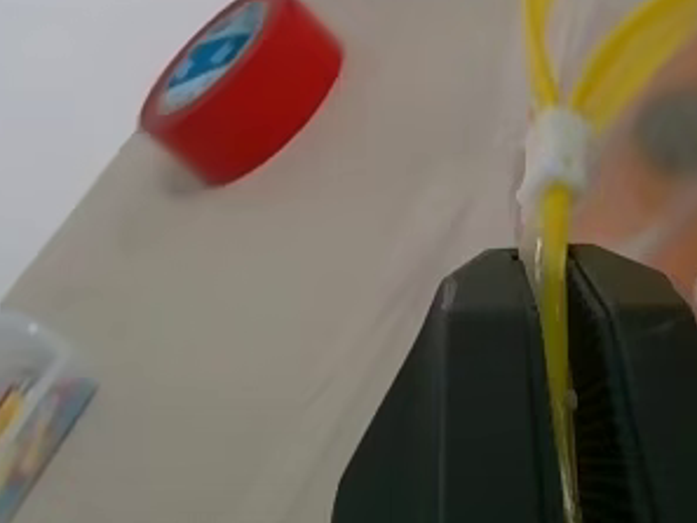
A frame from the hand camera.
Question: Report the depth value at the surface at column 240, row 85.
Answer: 450 millimetres.

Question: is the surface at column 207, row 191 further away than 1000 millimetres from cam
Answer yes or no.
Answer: No.

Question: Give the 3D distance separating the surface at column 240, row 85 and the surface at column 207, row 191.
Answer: 71 millimetres.

